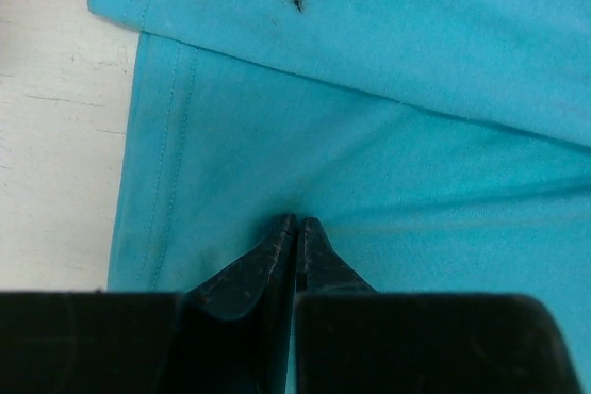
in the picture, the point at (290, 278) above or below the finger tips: Below.
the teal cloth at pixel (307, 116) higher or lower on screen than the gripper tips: Higher.
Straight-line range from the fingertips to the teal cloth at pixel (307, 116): 3.9 cm.
